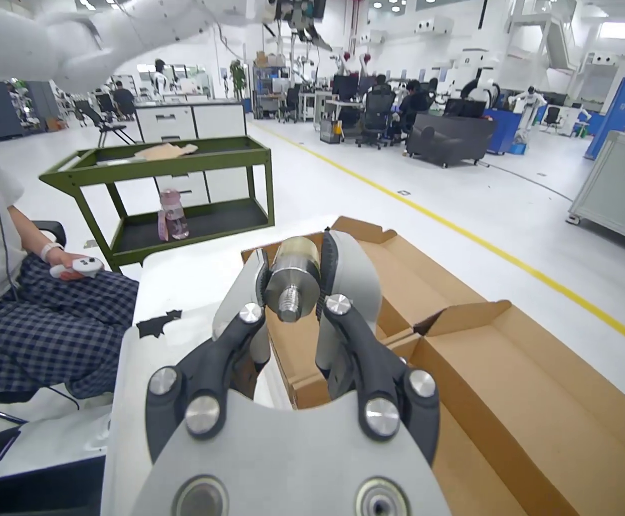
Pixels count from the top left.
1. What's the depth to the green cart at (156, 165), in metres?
0.739 metres
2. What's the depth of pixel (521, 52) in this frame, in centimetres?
433.9 centimetres
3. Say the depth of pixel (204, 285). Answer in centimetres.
55.5 centimetres
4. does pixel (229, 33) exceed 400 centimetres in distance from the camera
yep
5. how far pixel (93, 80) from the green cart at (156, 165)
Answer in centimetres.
37.2 centimetres
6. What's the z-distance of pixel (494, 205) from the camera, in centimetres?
253.7 centimetres
